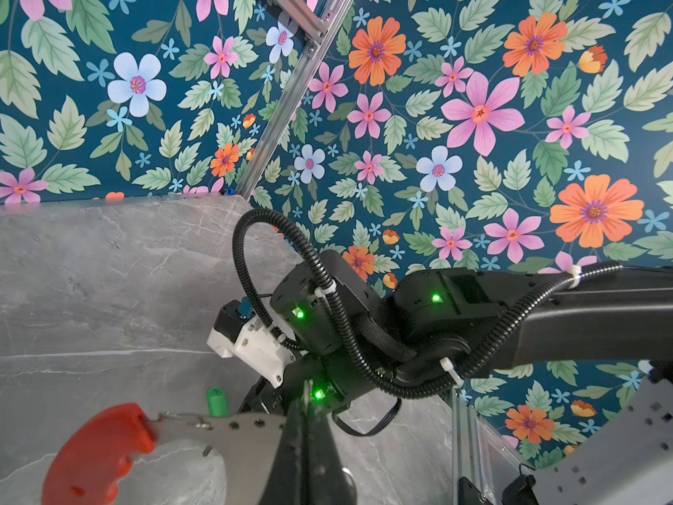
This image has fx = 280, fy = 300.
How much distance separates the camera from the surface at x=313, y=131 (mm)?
697 mm.
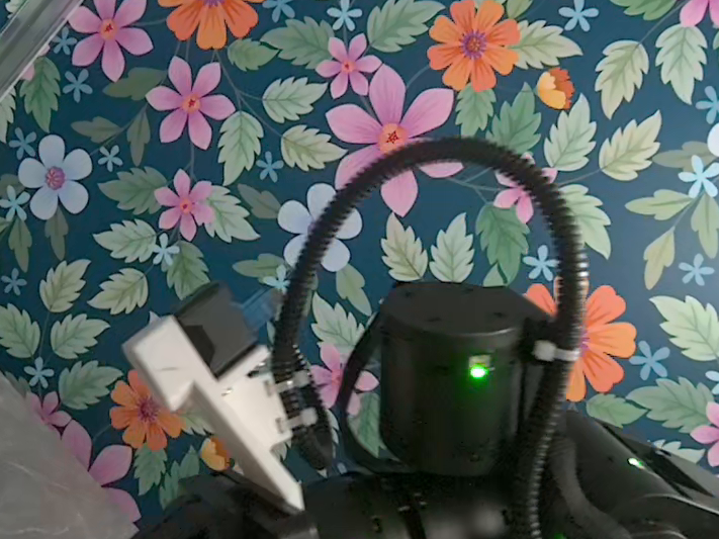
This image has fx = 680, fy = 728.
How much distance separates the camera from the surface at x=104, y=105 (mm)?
709 mm.
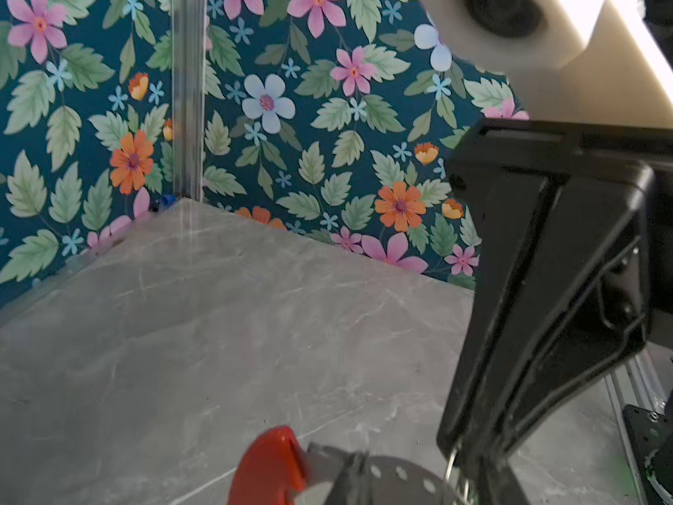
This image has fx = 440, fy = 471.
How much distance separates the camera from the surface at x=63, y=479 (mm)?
430 mm.
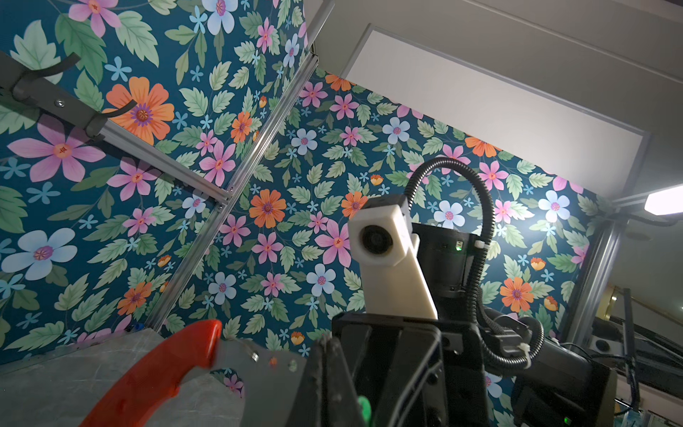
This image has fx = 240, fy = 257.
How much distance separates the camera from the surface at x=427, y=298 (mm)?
166 mm.
